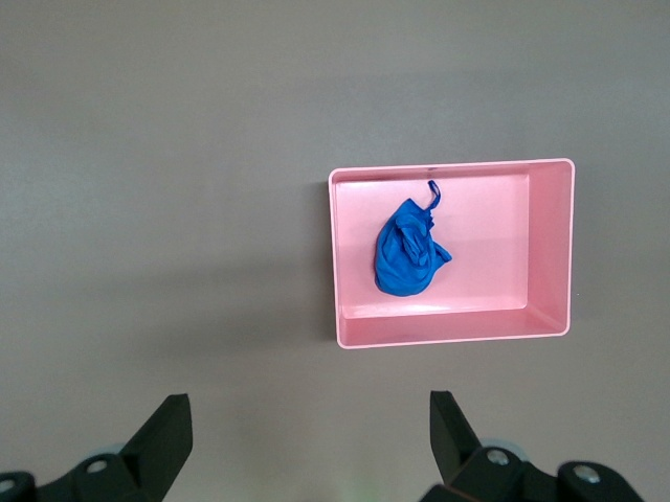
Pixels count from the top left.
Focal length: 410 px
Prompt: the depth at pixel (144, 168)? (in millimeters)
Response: 600mm

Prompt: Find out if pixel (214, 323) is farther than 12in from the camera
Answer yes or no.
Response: yes

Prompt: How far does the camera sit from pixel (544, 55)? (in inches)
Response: 23.2in

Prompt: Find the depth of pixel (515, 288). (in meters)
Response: 0.637m

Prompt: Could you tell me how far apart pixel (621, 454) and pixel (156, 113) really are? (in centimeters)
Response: 92.6cm

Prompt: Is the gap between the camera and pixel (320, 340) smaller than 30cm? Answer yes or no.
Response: no

